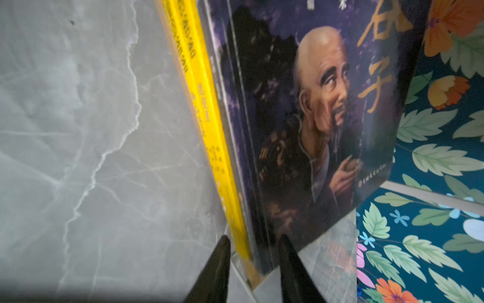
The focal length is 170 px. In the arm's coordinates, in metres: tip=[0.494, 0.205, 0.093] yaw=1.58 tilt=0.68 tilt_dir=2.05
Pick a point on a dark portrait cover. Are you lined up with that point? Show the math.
Dark portrait cover: at (314, 118)
Going straight down, the gripper lands at: (250, 243)
Error right in the picture ≈ 0.036 m
Error up in the picture ≈ 0.064 m
Picture right, in the arm's axes = (cos(yaw), sin(yaw)) = (cos(1.58), sin(1.58)) = (-0.009, 1.000)
Picture up, in the arm's axes = (-sin(yaw), cos(yaw)) = (-1.000, -0.009)
Move = error right * picture right + error up * picture up = 0.036 * (-0.009, 1.000) + 0.064 * (-1.000, -0.009) = (-0.064, 0.035) m
Target = tip + move = (0.494, 0.205) + (-0.064, 0.035) = (0.430, 0.240) m
Distance to move = sqrt((-0.064)^2 + 0.035^2) = 0.073 m
Lined up (within 0.02 m)? 0.073 >= 0.02, so no
